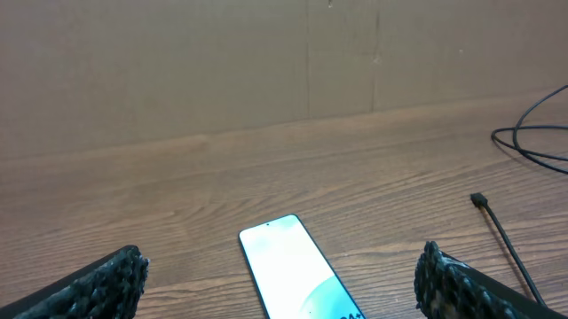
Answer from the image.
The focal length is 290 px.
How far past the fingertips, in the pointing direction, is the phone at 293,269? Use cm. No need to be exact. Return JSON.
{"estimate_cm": 14}

